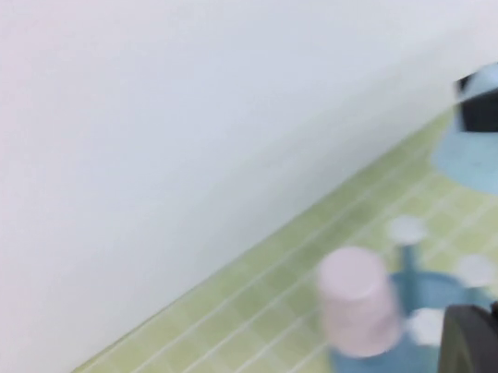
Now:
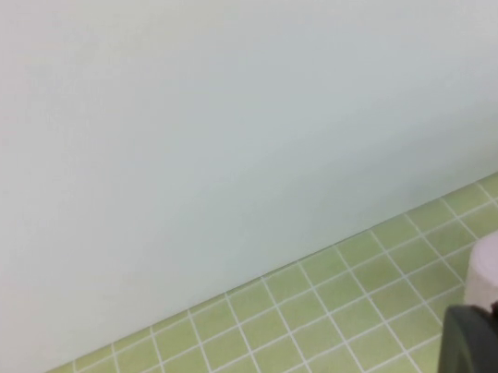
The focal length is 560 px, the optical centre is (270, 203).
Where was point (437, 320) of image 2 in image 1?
[312, 337]
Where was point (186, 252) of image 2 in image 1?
[48, 318]
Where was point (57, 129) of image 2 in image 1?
out of view
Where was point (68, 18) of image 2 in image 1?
out of view
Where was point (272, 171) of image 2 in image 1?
[127, 220]
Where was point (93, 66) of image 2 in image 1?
out of view
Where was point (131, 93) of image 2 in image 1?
out of view
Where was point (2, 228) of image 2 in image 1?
out of view
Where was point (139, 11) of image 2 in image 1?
out of view
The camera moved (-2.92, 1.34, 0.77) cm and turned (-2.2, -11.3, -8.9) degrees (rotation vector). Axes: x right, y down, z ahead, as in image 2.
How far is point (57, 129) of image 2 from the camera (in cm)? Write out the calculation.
In image 1: out of view, so can't triangulate
Depth: about 42.6 cm
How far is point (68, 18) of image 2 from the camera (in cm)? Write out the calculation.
In image 1: out of view, so can't triangulate
Depth: about 37.6 cm
